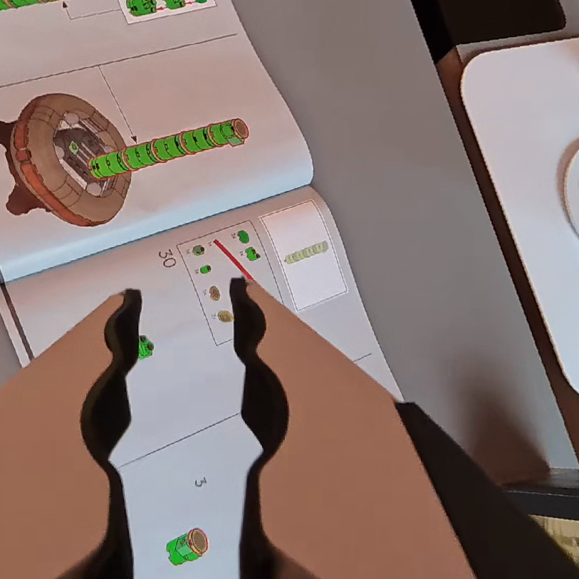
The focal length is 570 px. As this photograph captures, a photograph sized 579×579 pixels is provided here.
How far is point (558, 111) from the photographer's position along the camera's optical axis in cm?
41.2

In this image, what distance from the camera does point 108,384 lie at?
0.097 metres

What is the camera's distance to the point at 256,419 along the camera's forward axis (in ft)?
0.357

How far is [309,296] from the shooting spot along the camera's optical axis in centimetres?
30.9

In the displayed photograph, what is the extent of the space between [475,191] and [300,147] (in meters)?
0.119

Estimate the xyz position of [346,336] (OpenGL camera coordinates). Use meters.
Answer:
(0.027, -0.027, -0.315)

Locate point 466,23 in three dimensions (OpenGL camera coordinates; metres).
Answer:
(0.105, 0.163, -0.406)

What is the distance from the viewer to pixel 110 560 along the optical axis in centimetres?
6.6

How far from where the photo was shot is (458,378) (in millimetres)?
337

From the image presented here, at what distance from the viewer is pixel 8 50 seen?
279 millimetres

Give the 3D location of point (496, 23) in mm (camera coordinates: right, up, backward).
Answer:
(126, 166, -416)

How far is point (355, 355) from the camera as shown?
0.314 metres

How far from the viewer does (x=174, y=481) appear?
258 millimetres
